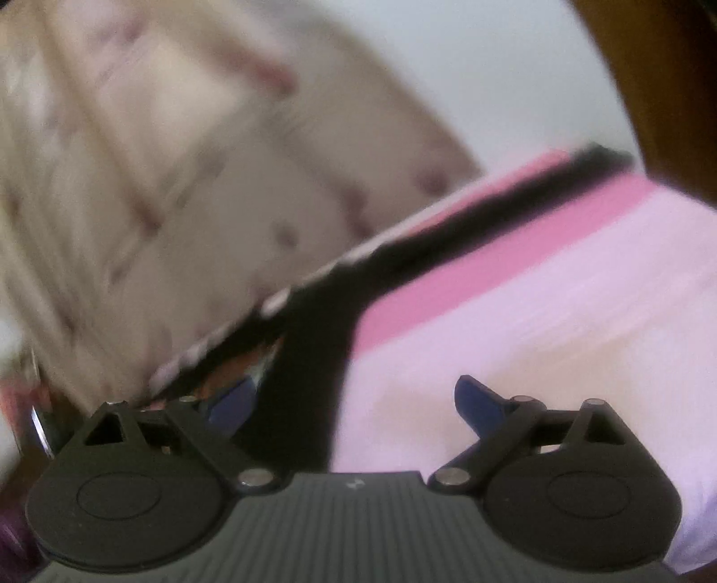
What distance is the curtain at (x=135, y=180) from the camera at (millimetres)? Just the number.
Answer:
607
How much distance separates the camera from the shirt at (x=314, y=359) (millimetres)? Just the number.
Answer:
388
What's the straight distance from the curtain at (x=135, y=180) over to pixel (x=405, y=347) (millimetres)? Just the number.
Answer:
725
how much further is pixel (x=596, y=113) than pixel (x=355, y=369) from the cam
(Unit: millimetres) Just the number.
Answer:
186
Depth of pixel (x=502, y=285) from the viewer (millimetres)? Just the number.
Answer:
302
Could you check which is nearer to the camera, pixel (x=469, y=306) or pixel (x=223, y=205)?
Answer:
pixel (x=469, y=306)
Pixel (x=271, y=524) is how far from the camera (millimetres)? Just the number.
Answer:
44
